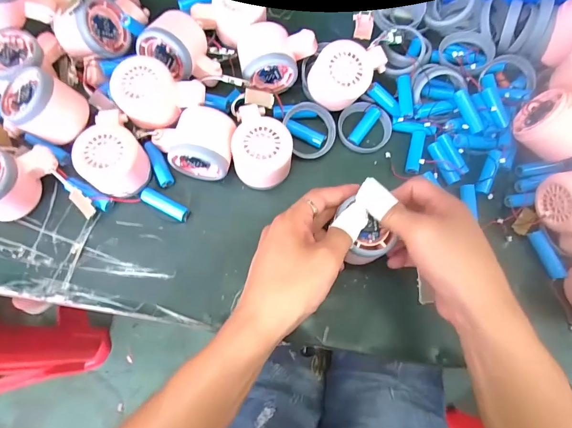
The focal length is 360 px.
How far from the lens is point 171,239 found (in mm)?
361

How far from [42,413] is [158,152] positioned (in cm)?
102.5

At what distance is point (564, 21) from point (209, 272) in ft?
1.497

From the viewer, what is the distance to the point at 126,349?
1.014 metres

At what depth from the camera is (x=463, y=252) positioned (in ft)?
0.871

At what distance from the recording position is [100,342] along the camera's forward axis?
3.210ft

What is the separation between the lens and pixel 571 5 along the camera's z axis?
1.242 feet

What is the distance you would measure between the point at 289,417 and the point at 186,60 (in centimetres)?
41.9

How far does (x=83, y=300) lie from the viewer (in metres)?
0.338

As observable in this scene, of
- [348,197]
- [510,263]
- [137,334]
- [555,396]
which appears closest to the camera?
[555,396]

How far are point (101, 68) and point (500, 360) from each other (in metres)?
0.447

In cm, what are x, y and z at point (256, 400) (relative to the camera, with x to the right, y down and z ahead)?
(-3.6, 22.8, 43.9)

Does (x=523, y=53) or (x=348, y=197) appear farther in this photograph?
(x=523, y=53)

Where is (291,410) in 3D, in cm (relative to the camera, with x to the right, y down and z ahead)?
(0.6, 23.6, 43.4)

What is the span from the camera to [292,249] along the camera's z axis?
0.275m

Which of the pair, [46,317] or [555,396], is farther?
[46,317]

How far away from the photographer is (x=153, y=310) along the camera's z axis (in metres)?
0.339

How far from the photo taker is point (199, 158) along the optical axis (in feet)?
1.135

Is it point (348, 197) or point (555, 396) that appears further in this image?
point (348, 197)

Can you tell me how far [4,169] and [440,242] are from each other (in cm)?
37.6

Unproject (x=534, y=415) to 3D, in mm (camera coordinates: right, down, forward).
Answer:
(161, 131, 234)

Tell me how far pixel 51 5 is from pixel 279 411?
0.510 meters

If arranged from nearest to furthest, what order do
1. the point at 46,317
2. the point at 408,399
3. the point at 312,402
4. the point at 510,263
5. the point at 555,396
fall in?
the point at 555,396, the point at 510,263, the point at 408,399, the point at 312,402, the point at 46,317
